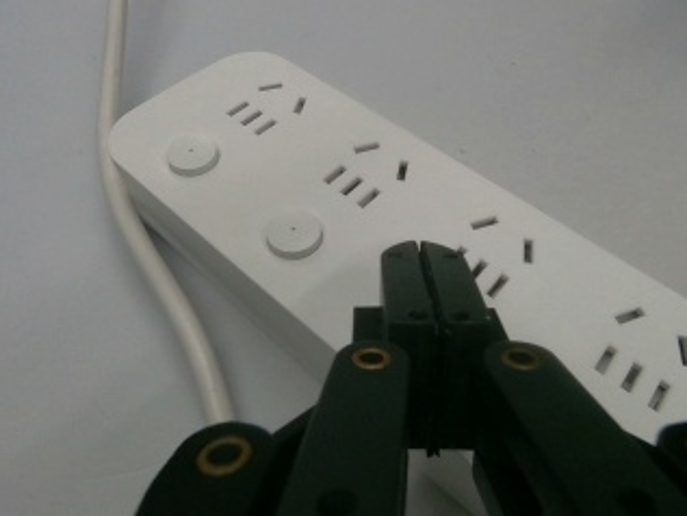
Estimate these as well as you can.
(1) Compare the depth of the point at (616, 228) and the point at (118, 410). Which is farther?
Solution: point at (616, 228)
(2) Depth to the point at (40, 146), please. Report lengths in cm. Leave out the unit.
Solution: 18.5
(3) What is the depth value of the point at (363, 328)? Report lengths in cm. Leave out the unit.
Solution: 8.8
